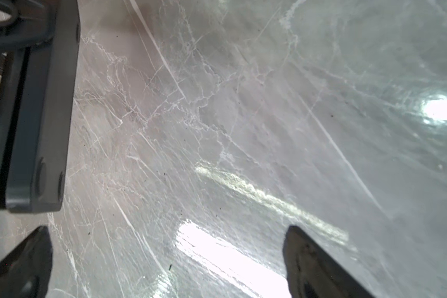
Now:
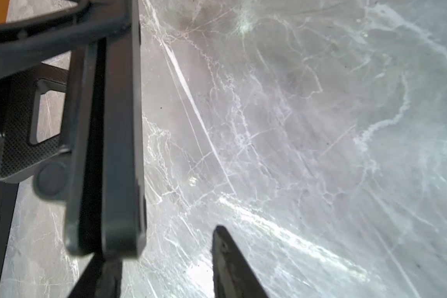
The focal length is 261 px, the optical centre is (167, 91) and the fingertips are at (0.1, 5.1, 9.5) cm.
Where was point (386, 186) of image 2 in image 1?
[306, 54]
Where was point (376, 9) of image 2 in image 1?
out of view
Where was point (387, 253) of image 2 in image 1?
[308, 112]
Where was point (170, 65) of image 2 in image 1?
out of view
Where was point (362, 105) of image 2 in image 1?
out of view
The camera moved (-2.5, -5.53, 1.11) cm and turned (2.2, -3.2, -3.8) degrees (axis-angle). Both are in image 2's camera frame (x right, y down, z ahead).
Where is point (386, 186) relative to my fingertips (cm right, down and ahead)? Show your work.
In image 1: (306, 54)
Lens distortion: small, but non-square pixels can throw off triangulation
Estimated depth ≈ 13.8 cm
Right of the camera ≈ 11.6 cm
Down from the camera ≈ 4.7 cm
From the fingertips = (right, down, depth) − fingertips = (11.6, 4.7, 13.8) − (0.1, 5.1, 9.5) = (11.5, -0.4, 4.3) cm
Would the fingertips close on that exact spot? no
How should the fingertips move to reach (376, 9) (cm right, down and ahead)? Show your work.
In image 1: out of view, so can't triangulate
Estimated depth ≈ 14.8 cm
Right of the camera ≈ 11.9 cm
Down from the camera ≈ -4.3 cm
From the fingertips = (right, down, depth) − fingertips = (11.9, -4.3, 14.8) − (0.1, 5.1, 9.5) = (11.8, -9.4, 5.3) cm
Would the fingertips close on that exact spot? no
